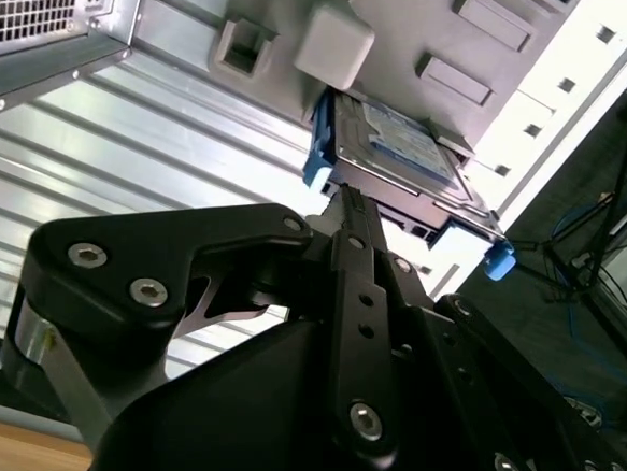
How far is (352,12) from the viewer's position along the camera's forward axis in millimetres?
184

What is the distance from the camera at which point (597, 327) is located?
1.542 meters

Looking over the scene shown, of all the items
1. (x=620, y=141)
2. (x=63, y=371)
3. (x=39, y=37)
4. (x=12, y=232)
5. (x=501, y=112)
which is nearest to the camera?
(x=63, y=371)

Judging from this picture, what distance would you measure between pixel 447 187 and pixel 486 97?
12.4 centimetres

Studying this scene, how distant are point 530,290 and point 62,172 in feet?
4.863

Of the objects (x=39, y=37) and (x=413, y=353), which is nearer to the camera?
(x=413, y=353)

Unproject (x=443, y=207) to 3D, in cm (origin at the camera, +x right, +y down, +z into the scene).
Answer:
(6.5, -1.4, 21.1)

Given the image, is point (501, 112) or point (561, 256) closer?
point (501, 112)

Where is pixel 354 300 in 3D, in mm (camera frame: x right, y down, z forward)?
(9, 14, 92)

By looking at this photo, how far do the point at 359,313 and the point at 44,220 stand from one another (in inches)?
16.11

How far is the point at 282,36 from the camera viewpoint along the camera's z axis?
0.308 metres

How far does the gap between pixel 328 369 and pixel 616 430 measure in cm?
238.1

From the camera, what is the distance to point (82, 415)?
0.071m

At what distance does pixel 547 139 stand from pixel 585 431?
31.8 cm

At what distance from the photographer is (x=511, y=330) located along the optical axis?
5.120 ft

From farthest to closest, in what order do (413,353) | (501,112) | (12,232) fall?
1. (12,232)
2. (501,112)
3. (413,353)

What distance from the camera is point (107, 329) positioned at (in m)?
0.070

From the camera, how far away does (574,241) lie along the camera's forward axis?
131.9 centimetres

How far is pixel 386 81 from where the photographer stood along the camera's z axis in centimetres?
31.8

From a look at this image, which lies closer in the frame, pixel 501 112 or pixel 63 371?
pixel 63 371

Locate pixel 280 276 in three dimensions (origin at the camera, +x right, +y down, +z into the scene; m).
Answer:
(-0.009, 0.011, 0.111)

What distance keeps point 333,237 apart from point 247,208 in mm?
26

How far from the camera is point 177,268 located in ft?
0.271
